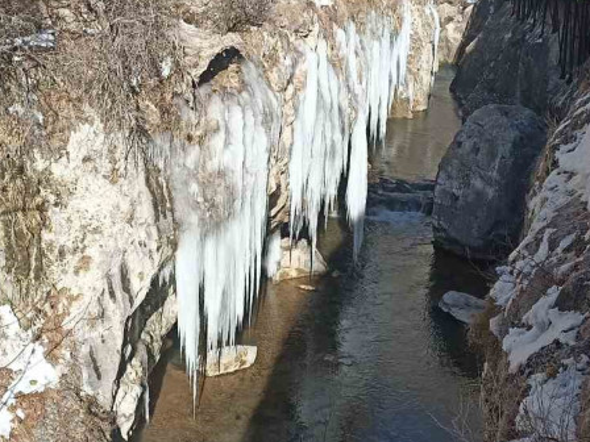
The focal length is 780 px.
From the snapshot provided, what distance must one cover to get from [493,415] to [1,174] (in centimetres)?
622

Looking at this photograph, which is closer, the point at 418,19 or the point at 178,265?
the point at 178,265

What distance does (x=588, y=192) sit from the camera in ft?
29.9

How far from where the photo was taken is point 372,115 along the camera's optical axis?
21.8 m

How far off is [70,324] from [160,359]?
3.48m

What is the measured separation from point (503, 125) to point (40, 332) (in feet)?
39.8

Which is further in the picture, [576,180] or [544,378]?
[576,180]

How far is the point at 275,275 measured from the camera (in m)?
16.7

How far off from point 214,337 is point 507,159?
346 inches

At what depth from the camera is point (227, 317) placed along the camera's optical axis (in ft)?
40.5

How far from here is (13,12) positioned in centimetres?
1074

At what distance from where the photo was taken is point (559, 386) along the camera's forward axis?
6040 mm

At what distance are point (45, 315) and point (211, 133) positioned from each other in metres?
3.62

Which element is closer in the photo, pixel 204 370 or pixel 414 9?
pixel 204 370

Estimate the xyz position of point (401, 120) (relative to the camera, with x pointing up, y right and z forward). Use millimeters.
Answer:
(3987, 4199, 30692)

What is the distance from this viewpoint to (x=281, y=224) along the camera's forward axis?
16.5 metres

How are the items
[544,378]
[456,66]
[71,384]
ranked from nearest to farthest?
[544,378], [71,384], [456,66]

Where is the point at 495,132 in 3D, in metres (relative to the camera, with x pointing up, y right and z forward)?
(2.06, 4.67, 17.97)

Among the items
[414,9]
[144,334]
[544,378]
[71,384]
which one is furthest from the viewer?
[414,9]

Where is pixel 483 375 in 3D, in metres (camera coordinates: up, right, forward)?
(-1.75, 2.14, 8.80)

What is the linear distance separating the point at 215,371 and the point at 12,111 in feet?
18.6

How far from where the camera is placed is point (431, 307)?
15333mm

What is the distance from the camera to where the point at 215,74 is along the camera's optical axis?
12531 mm
